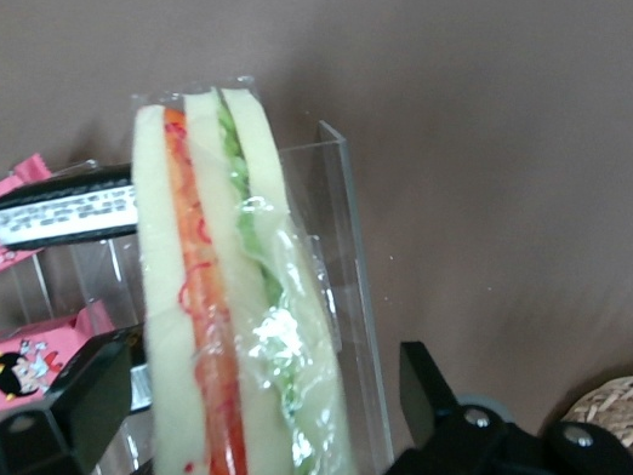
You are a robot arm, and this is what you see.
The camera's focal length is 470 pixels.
Input: One statement says the black pack is right of the image centre; another says it is left. Which should be rejected, the first or the second?
Output: The first.
Input: Tapping the black pack on its left side as the camera sees it: will that move the black pack away from the sandwich?
Output: No.
